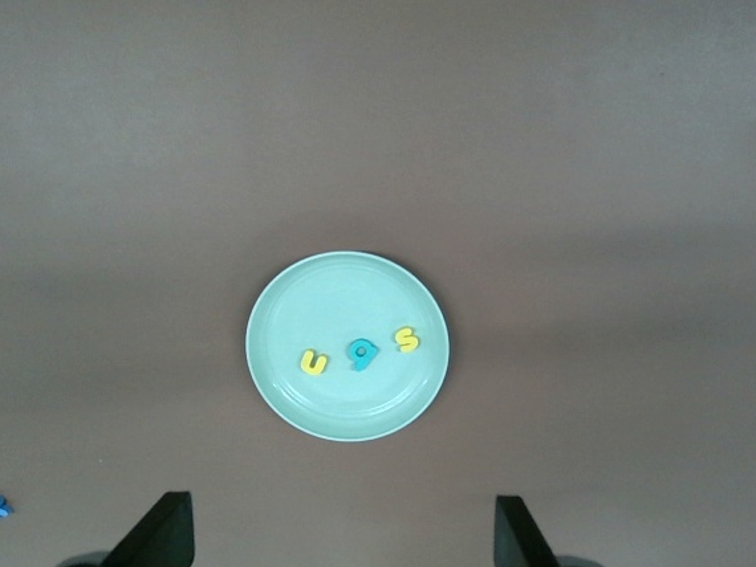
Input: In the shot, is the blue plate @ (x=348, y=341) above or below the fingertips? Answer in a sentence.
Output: The blue plate @ (x=348, y=341) appears above the fingertips in the shot.
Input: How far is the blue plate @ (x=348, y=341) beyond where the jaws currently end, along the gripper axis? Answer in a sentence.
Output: Along where the gripper points, the separation between its tips and the blue plate is 36.1 cm.
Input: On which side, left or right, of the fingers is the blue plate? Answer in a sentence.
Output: The blue plate is positioned to the gripper's left.
